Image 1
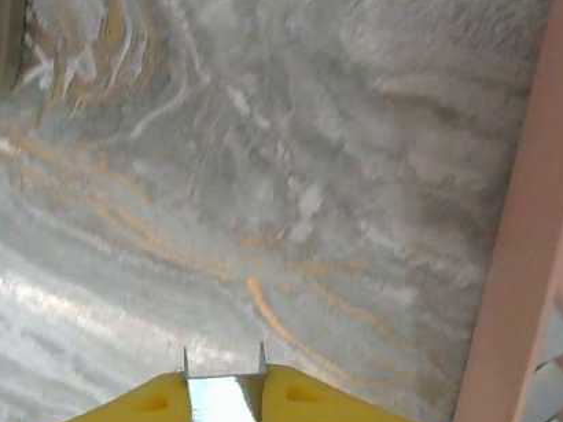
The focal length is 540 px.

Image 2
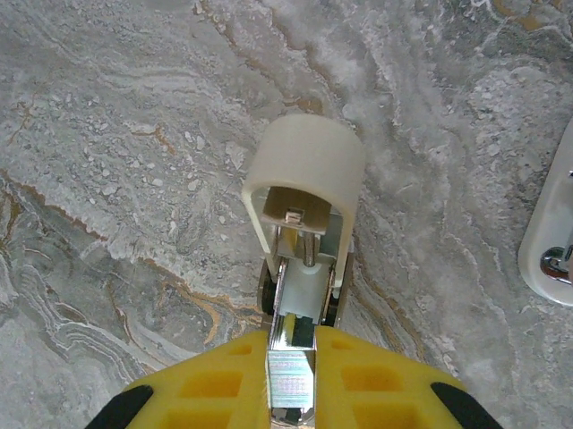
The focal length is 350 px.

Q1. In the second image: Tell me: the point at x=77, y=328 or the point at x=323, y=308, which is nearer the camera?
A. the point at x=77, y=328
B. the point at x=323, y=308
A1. B

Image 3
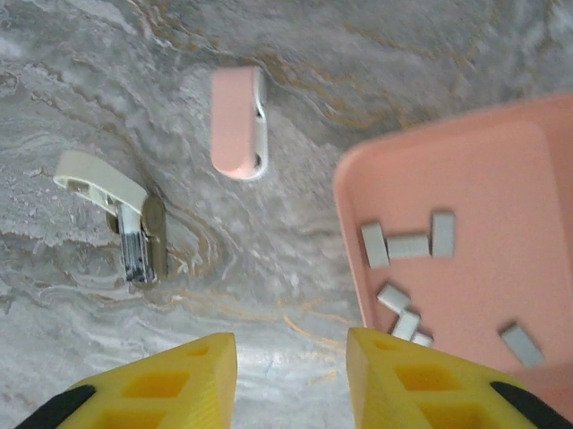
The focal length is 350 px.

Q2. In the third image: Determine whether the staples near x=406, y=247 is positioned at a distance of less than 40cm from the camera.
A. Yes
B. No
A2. A

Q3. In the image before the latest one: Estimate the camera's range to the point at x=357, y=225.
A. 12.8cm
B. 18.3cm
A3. A

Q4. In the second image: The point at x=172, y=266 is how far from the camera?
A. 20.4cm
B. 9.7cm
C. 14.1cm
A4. C

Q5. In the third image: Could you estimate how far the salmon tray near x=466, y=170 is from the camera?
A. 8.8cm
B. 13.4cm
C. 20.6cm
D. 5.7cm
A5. C

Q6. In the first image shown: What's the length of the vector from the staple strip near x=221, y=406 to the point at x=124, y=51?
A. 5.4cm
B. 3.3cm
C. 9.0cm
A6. C

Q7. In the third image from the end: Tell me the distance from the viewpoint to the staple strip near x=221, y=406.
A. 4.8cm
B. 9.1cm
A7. B

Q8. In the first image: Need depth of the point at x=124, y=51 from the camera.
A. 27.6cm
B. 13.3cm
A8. B

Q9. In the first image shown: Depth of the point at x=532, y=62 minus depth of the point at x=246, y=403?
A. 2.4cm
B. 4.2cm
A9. B

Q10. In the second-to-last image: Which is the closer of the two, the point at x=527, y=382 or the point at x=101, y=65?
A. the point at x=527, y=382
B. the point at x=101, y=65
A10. A

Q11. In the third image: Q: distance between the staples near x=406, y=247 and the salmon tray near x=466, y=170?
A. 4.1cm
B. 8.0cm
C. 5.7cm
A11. C

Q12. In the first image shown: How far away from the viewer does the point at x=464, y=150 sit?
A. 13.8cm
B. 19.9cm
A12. A

